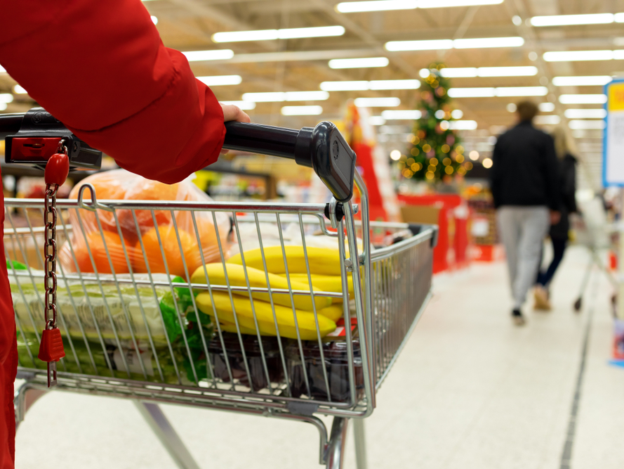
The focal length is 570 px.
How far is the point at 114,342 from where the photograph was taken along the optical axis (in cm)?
103

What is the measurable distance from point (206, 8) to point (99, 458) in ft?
28.4

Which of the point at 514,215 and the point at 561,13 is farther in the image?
the point at 561,13

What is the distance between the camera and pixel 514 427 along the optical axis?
2.17m

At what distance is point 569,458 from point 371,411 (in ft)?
4.47

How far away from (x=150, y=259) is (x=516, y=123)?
3.98 m

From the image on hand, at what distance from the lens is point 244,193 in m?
8.38

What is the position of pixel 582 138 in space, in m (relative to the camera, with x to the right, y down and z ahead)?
(10.49, -3.70, 22.14)

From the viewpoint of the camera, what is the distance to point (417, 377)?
278 cm

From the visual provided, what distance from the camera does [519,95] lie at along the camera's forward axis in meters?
14.8

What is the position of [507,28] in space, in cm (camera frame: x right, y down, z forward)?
(349, -367, 1017)

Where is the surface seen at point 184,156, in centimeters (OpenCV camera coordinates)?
(-14, -8, 61)

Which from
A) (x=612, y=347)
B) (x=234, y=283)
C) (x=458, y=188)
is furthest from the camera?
(x=458, y=188)

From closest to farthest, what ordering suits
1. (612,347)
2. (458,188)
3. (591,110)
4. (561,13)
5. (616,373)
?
(616,373) < (612,347) < (561,13) < (458,188) < (591,110)

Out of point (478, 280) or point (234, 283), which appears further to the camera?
point (478, 280)

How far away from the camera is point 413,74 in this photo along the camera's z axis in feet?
45.5

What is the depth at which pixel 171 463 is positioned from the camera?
6.02ft

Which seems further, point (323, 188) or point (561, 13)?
point (561, 13)

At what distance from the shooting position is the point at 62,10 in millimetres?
478

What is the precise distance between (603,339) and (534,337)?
0.43 metres

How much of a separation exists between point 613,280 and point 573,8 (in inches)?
275

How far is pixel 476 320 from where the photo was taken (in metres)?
4.20

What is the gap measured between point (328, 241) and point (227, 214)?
25cm
